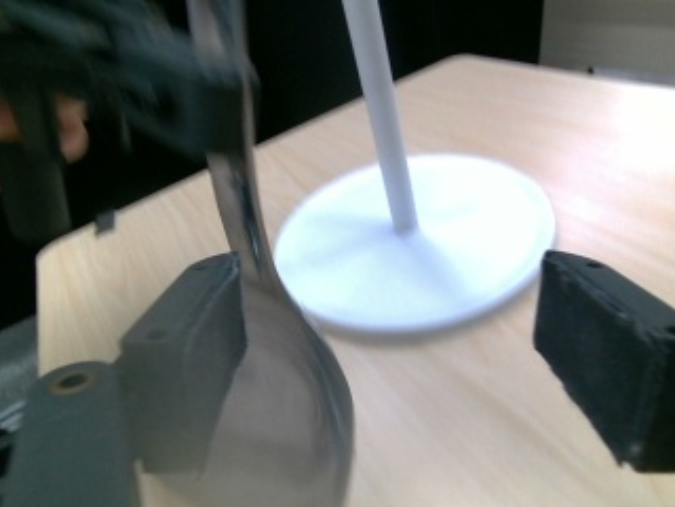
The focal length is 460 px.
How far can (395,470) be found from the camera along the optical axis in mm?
217

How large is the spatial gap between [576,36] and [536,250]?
75.95 inches

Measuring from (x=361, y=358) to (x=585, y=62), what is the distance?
203.1cm

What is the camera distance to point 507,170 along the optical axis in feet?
1.22

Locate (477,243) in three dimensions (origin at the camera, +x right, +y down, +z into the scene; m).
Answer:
(0.096, -0.006, 0.311)

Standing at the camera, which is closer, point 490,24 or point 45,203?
point 45,203

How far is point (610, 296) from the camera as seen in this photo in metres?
0.08

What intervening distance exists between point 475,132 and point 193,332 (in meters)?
0.45

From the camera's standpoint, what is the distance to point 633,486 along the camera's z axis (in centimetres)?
18.5

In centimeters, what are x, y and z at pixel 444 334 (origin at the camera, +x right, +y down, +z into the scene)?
(6.4, 4.8, 27.1)

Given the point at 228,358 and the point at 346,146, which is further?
the point at 346,146

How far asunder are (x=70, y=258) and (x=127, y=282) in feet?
0.36

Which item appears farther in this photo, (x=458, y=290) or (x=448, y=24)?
(x=448, y=24)

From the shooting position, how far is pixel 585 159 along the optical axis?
14.85 inches

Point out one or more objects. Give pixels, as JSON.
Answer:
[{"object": "spoon bowl", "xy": [262, 423]}]

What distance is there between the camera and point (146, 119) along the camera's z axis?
127 mm

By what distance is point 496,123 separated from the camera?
46.6 cm

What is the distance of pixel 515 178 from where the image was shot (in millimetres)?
361
